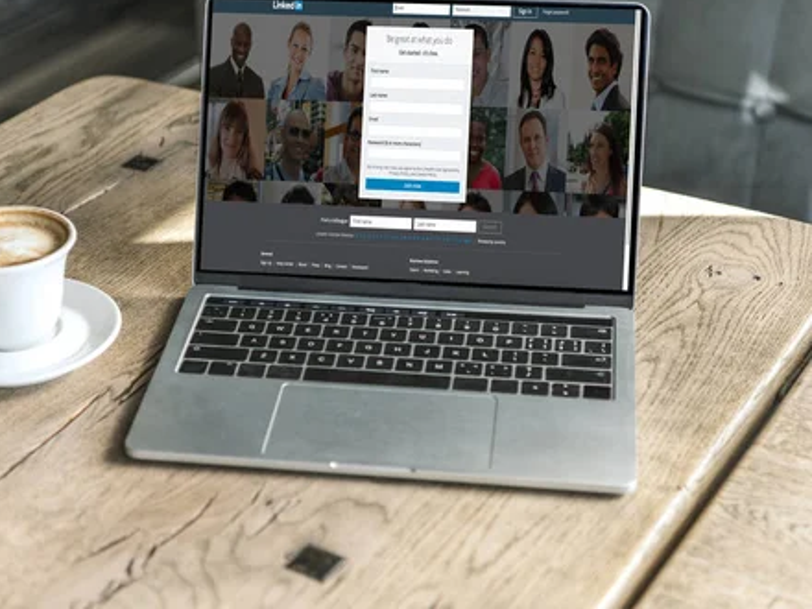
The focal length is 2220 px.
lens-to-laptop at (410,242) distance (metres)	1.48
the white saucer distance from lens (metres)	1.40
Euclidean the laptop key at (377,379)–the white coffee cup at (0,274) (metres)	0.24
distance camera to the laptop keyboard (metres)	1.42
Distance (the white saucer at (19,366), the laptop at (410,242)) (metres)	0.27
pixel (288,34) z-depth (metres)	1.48
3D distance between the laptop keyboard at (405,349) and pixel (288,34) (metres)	0.23
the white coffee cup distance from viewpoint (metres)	1.36
